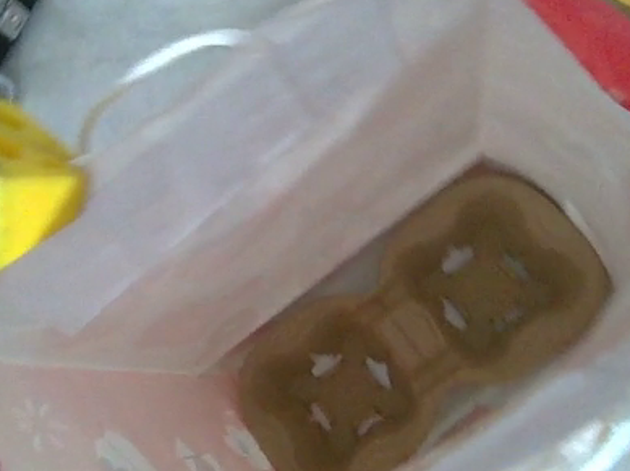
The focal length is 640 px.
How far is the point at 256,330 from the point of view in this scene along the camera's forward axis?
0.36 m

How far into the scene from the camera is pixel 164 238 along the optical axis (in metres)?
0.22

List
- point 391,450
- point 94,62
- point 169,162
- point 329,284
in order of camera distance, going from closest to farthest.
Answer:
point 169,162, point 391,450, point 329,284, point 94,62

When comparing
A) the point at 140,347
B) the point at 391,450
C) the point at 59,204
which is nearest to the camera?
the point at 59,204

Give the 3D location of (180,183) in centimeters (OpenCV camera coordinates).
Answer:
(-4.4, -1.7, 20.7)

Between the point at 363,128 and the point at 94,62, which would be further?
the point at 94,62

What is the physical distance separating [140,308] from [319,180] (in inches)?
3.44

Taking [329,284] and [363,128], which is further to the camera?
[329,284]

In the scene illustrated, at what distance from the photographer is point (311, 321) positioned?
362mm

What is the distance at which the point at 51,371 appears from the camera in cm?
21.8

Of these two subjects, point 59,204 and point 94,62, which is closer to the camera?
point 59,204

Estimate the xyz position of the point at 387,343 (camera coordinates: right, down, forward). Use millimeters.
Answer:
(40, 61, 358)

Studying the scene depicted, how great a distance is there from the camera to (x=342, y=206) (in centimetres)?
29.6

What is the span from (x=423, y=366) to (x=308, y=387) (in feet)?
0.22

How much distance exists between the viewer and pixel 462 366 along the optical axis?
345 millimetres

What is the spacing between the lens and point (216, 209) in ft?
0.74

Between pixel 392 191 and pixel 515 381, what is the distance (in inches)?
4.60

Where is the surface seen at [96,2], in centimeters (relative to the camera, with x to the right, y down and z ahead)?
(-18.8, -20.0, 53.8)

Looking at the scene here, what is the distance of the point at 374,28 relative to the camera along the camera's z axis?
0.20 meters

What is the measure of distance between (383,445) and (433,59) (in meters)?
0.21

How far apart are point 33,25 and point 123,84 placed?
0.13 m

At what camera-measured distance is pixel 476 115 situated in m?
0.30

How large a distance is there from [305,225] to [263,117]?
0.09 metres
